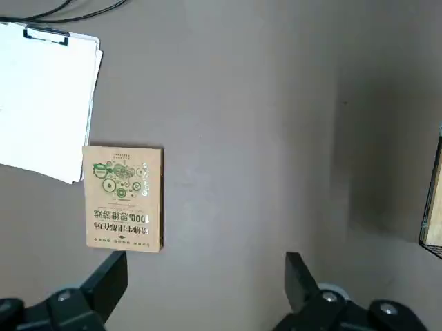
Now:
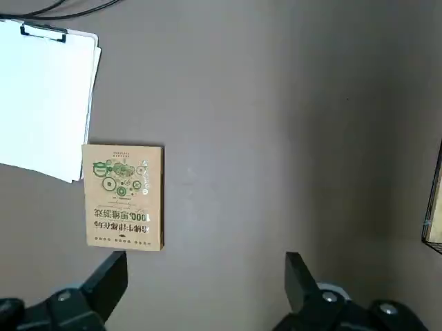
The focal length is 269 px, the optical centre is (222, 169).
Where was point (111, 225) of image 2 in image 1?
[111, 226]
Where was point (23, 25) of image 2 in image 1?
[26, 28]
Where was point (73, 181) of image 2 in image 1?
[73, 182]
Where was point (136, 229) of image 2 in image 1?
[135, 231]
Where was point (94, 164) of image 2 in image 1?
[95, 165]
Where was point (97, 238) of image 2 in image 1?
[96, 239]
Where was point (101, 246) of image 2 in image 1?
[101, 247]
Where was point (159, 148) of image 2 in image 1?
[159, 150]
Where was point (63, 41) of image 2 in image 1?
[65, 43]
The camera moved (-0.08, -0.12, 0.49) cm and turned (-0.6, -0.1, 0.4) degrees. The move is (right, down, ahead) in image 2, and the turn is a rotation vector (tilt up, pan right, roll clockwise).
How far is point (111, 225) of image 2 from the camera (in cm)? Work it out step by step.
In image 1: (111, 226)
Lens distortion: small
Corrected for the turn = (111, 226) rotated by (0.6, 0.1, -0.4) degrees = (112, 224)
Disparity in x = 112 - 111 = 1 px, too small to triangulate
Depth ≈ 58.4 cm
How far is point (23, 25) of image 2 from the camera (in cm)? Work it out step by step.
In image 1: (26, 28)
Lens distortion: small
Corrected for the turn = (26, 28) rotated by (0.6, 0.1, -0.4) degrees = (25, 26)
Disparity in x = 25 - 23 = 2 px, too small to triangulate
Depth ≈ 55.0 cm
